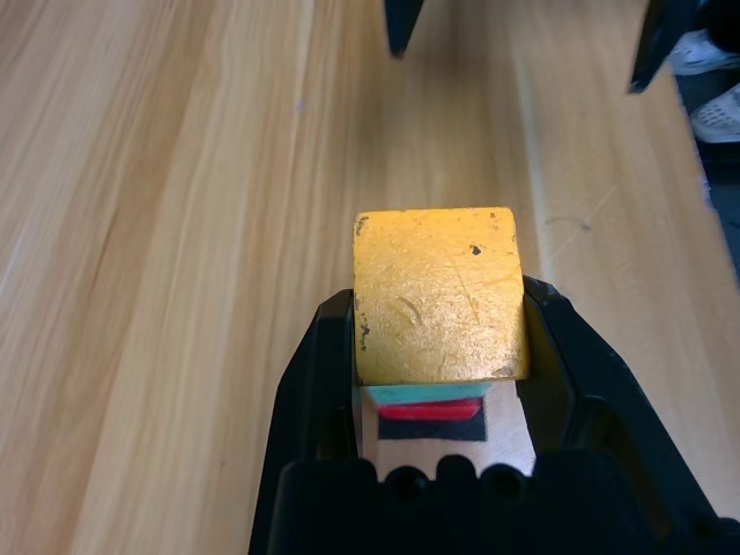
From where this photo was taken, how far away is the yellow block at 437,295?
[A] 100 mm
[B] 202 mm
[A]
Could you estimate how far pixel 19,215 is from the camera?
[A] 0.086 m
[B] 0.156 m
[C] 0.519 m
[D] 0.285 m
[D]
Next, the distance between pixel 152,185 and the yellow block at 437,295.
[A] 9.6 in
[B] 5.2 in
[A]
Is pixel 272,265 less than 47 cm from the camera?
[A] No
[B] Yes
[B]
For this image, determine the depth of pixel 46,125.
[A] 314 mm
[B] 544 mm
[A]
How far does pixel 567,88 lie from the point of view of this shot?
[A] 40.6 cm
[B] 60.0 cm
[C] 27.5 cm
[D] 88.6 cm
[C]
